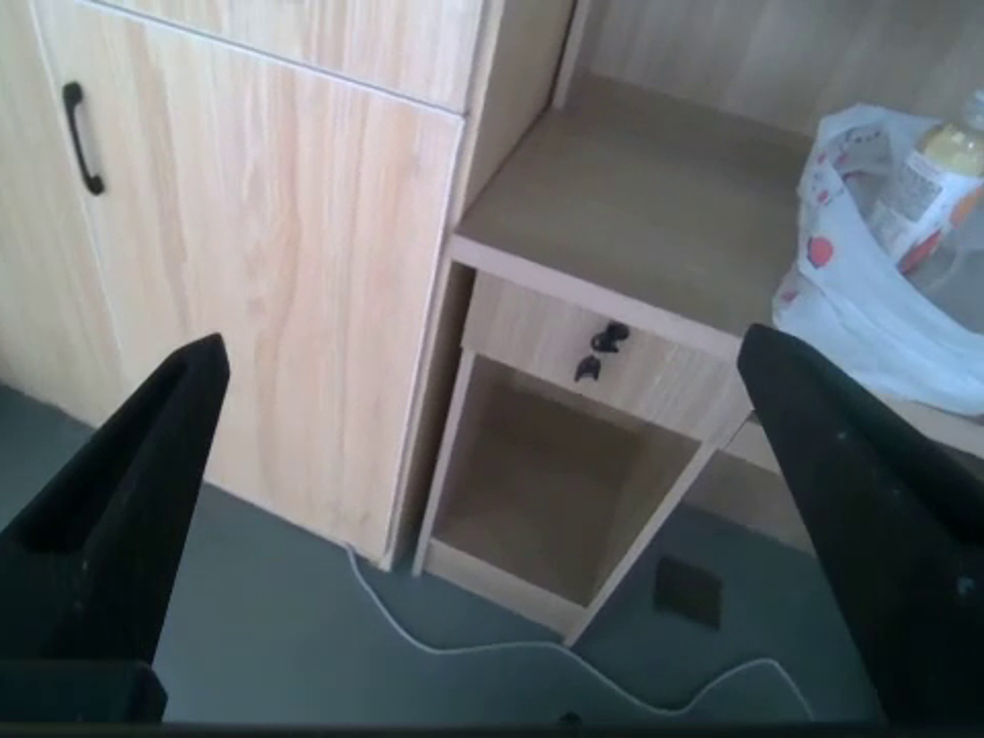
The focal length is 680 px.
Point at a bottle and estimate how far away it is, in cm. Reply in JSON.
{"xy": [925, 201], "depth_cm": 57.2}
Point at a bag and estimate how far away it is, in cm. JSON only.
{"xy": [948, 337], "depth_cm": 48.1}
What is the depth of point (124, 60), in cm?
60.9
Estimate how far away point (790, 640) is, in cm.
105.4
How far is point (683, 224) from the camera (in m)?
0.654
